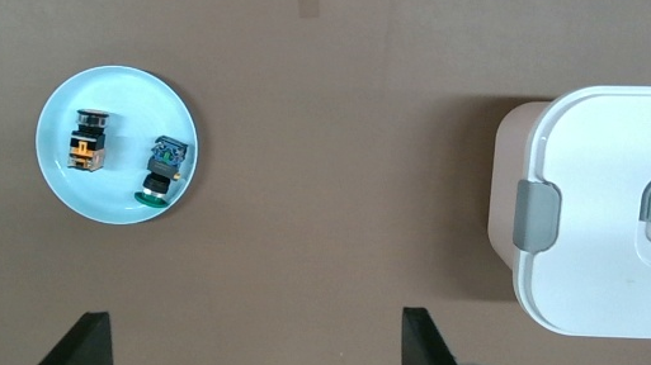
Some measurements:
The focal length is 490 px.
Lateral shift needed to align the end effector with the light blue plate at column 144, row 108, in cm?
Left: 16.1 centimetres
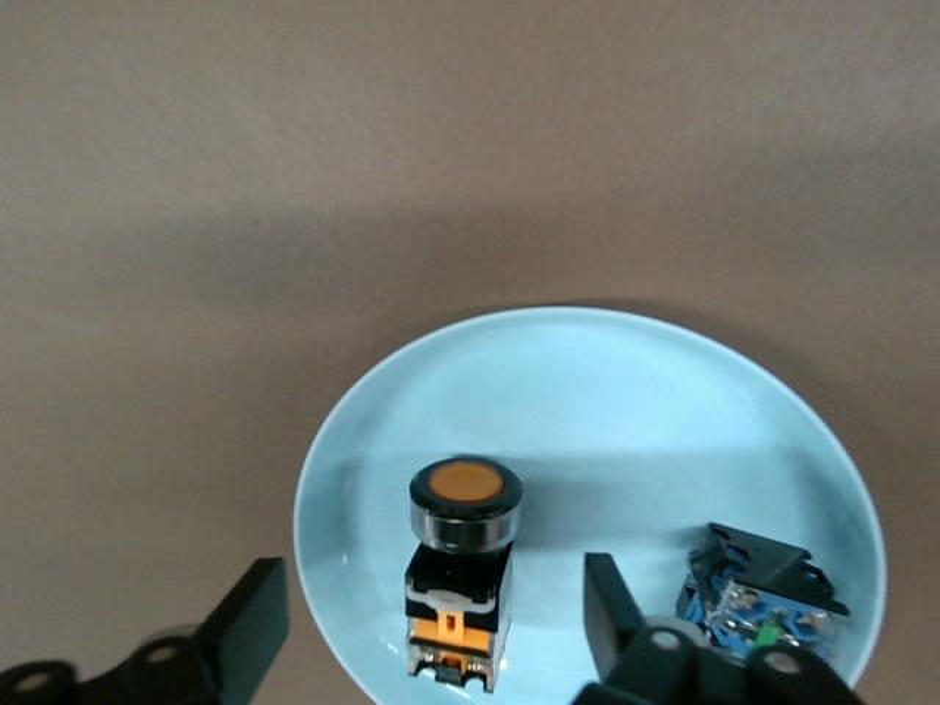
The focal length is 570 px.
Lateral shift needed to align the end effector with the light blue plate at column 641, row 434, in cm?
Right: 6.2 centimetres
